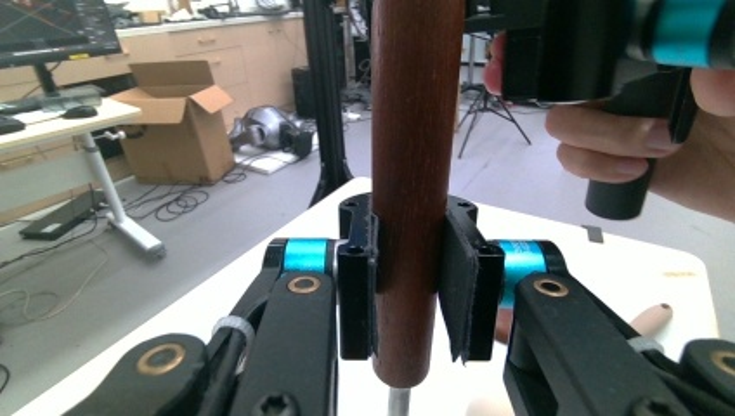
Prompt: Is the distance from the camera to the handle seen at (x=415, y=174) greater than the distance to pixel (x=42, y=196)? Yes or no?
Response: No

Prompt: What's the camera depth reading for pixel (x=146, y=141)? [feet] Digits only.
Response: 7.0

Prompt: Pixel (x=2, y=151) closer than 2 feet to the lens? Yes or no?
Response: No

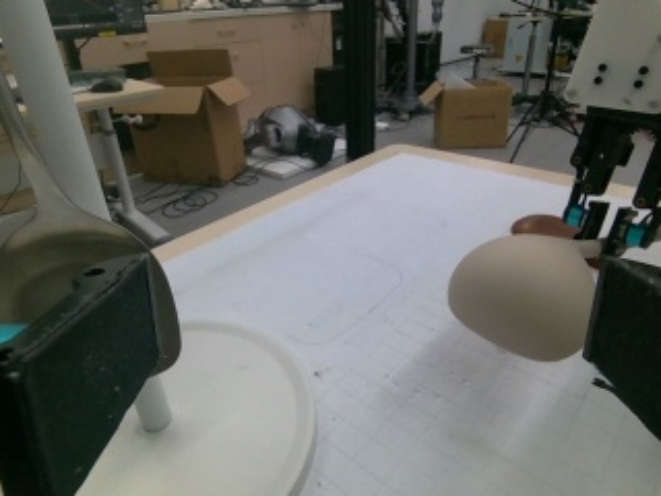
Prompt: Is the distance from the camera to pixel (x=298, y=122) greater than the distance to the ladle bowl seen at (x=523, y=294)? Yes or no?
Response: Yes

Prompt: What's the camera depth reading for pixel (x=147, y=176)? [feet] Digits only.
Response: 8.4

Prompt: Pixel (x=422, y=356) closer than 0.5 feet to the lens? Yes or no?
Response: No

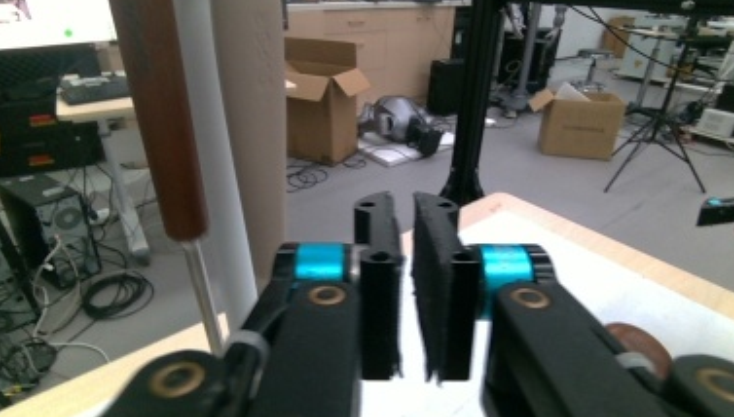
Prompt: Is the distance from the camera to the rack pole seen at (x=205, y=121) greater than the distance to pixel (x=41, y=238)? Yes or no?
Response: No

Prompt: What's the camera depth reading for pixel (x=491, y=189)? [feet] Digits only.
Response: 7.7

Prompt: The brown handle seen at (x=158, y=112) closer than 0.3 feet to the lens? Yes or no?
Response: No

